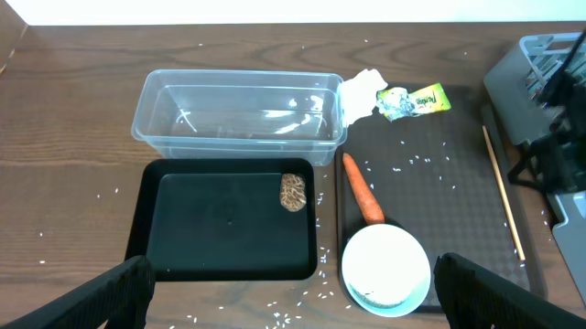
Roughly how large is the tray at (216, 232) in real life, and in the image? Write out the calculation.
Physical span ≈ 27.6 cm
Edge pixels: (134, 220), (314, 220)
Span in the image = 314 − 134 = 180 px
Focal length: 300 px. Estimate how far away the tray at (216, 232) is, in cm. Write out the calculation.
Distance = focal length × physical span ÷ span in the image = 300 × 27.6 ÷ 180 = 46.0 cm
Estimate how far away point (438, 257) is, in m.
0.455
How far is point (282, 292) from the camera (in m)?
0.432
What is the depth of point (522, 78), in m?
0.513
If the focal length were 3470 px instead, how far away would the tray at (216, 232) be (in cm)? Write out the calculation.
Distance = focal length × physical span ÷ span in the image = 3470 × 27.6 ÷ 180 = 532.1 cm
